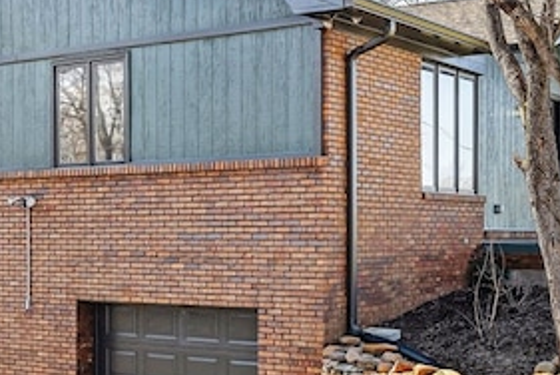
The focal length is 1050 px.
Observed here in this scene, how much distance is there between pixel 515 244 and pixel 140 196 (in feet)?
16.7

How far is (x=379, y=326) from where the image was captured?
12126 millimetres

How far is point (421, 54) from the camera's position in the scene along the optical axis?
13.1 metres

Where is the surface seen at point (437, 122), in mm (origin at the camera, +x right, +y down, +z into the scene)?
(1984, -815, 13530)

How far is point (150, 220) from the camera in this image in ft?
40.1

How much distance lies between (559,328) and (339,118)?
3.12 m

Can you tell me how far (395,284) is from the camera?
1237 cm

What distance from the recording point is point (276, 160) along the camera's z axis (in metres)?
11.3

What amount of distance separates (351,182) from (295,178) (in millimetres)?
635

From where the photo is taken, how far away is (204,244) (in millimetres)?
11804

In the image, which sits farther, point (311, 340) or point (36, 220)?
point (36, 220)

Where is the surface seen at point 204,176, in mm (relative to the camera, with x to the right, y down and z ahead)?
(-857, -123, 11815)

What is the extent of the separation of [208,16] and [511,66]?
3408 mm

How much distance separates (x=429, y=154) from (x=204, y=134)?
3021 mm

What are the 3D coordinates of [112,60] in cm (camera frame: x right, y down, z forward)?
(-206, -156, 1287)

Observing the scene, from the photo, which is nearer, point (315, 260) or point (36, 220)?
point (315, 260)

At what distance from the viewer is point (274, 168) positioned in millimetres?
11359

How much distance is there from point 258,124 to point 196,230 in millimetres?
1393

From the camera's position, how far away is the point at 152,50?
12.5 metres

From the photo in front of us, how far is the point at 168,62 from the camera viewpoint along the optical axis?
12337 millimetres
